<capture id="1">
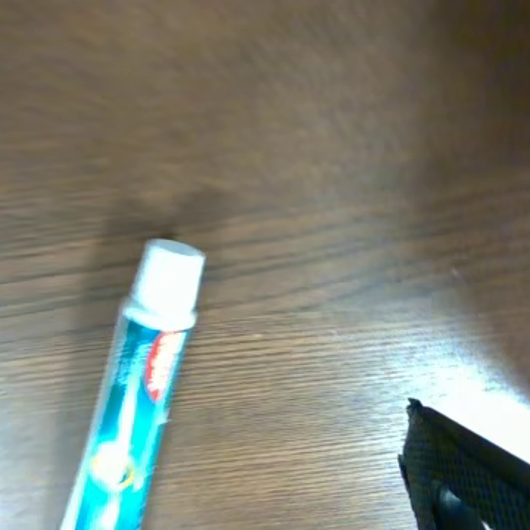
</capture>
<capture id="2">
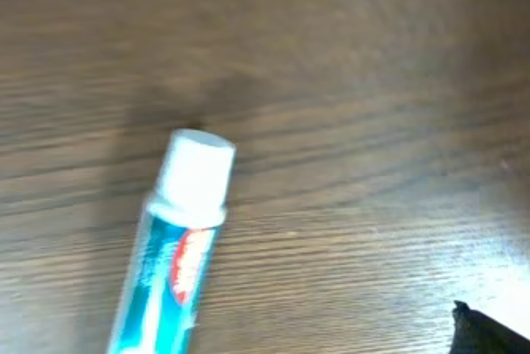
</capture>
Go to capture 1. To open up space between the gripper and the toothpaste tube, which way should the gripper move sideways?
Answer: right
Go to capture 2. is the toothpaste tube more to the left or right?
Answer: left
